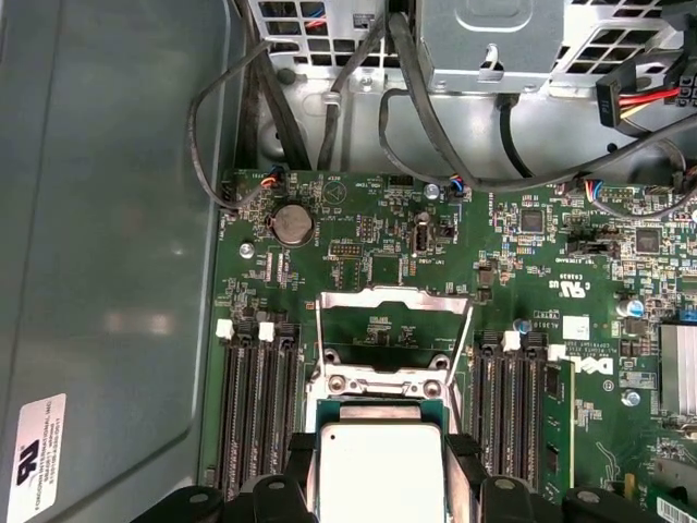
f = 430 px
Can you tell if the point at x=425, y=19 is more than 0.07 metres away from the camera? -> Yes
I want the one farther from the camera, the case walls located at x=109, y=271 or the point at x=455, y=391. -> The point at x=455, y=391
